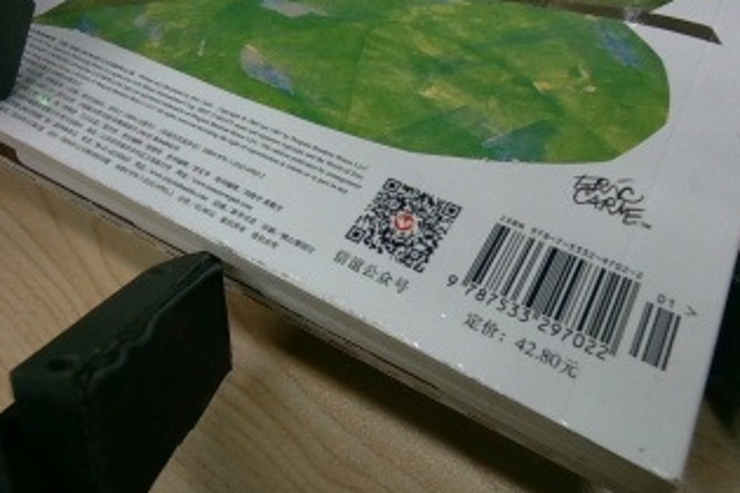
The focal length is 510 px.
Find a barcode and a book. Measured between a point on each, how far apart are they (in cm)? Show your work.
Barcode: pixel (574, 292), depth ≈ 7.2 cm
Book: pixel (449, 137), depth ≈ 8.7 cm
Gap in the image plane ≈ 3.0 cm
Depth gap = 8.7 - 7.2 = 1.5 cm
Straight-line distance = √(gap in the image plane² + depth gap²) = √(3.0² + 1.5²) = 3.4 cm
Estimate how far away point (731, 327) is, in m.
0.075
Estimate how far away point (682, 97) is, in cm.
9.0
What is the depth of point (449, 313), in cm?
7.0
